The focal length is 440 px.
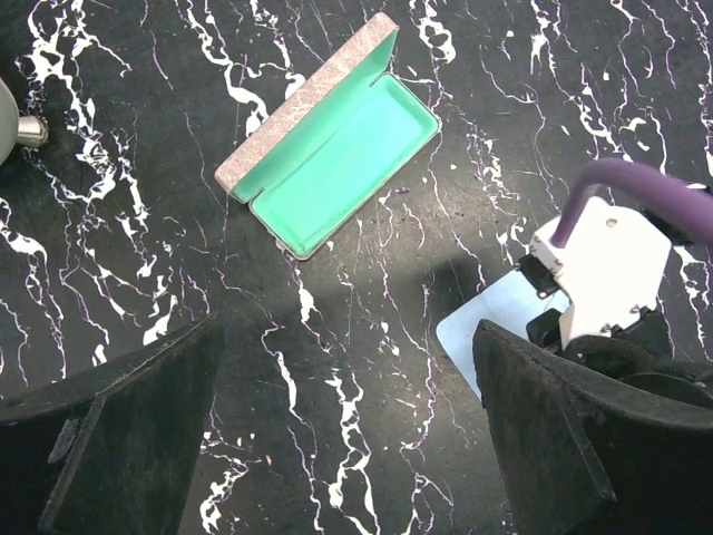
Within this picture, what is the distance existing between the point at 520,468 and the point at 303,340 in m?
0.273

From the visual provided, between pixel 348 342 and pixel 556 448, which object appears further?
pixel 348 342

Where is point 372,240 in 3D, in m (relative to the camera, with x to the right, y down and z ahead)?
(0.020, -0.025, 0.369)

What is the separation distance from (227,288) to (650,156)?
0.379 metres

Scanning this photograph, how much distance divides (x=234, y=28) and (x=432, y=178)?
21.2 cm

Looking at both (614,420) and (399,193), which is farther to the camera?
(399,193)

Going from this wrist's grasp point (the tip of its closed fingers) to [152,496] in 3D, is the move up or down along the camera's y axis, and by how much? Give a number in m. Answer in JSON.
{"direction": "down", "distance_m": 0.032}

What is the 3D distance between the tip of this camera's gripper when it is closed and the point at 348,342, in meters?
0.222

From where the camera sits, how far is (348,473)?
36.6 cm

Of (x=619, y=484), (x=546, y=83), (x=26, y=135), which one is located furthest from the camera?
(x=546, y=83)

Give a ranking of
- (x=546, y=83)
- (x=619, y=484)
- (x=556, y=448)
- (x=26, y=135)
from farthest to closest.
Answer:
(x=546, y=83), (x=26, y=135), (x=556, y=448), (x=619, y=484)

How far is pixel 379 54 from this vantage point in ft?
1.005

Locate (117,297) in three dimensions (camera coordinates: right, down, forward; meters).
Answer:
(-0.194, 0.022, 0.364)

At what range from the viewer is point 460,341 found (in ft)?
1.209

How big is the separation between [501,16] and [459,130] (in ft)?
0.353

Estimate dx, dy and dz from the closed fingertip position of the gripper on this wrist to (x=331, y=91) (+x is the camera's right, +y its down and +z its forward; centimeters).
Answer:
(-0.9, -13.7, 14.0)

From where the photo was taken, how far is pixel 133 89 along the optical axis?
0.367m

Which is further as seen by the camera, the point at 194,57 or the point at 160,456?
the point at 194,57

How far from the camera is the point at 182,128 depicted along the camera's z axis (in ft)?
1.204

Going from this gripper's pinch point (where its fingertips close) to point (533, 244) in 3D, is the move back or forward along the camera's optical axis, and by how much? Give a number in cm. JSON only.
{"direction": "forward", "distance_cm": 8.0}

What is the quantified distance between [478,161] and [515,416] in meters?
0.301

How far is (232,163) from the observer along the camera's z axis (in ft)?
0.929

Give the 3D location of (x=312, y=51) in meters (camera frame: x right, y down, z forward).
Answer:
(-0.031, -0.186, 0.370)

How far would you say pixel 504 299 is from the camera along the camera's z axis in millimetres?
370

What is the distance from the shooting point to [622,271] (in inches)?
8.59

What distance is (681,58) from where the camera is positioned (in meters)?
0.375

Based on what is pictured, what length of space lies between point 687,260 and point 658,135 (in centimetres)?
11.1
